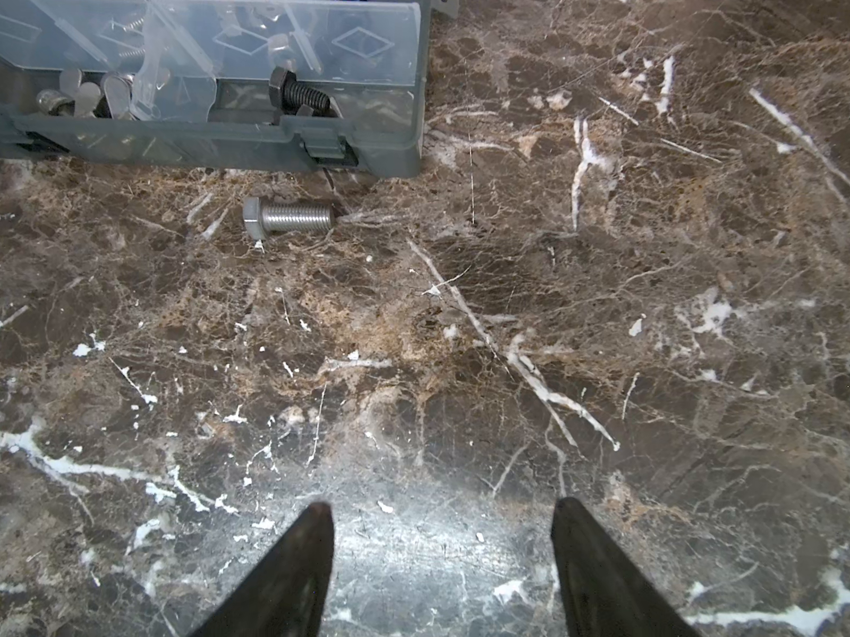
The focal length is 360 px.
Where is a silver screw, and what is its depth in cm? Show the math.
Pixel: (269, 217)
Opposite edges: (243, 218), (334, 218)
Size in the image = 334 - 243 = 91 px
Physical size: about 5.2 cm
Distance from the camera = focal length * physical size / size in the image = 360 * 5.2 / 91 = 20.6 cm
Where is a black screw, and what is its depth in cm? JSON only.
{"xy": [290, 94], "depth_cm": 22.6}
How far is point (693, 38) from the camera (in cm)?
24.0
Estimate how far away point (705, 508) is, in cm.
20.5
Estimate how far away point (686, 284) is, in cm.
22.1
